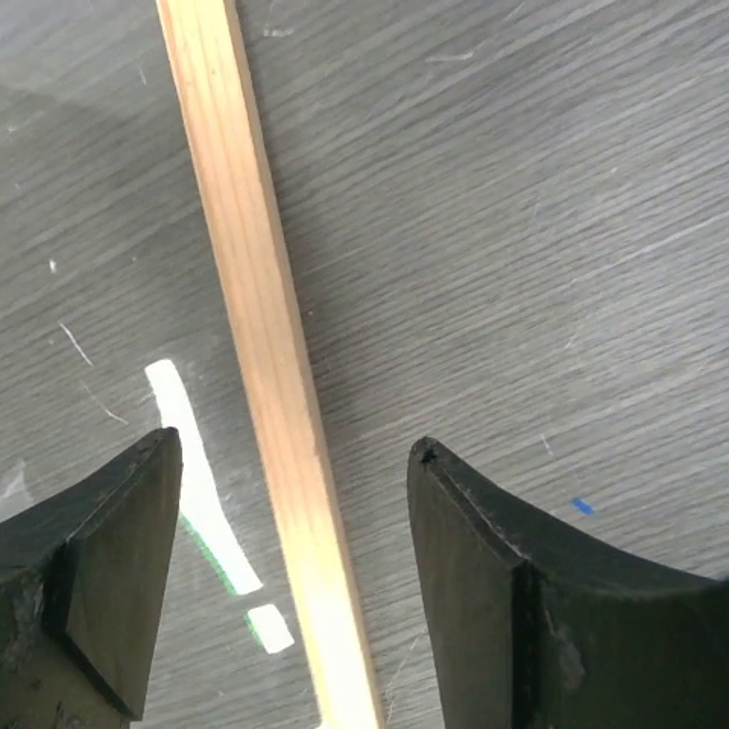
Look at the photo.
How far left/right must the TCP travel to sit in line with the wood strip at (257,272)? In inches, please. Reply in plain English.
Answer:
Close to 0.4 inches left.
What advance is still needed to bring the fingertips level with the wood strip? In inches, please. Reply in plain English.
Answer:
2.2 inches in the pointing direction.
